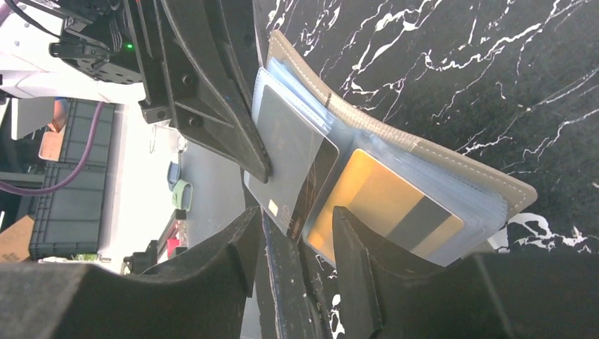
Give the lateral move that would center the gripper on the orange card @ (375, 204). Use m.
From here, 0.042 m to the right.
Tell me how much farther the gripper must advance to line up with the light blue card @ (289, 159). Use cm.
Something like 2.5 cm.
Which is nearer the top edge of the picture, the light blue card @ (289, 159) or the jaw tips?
The light blue card @ (289, 159) is closer to the top edge than the jaw tips.
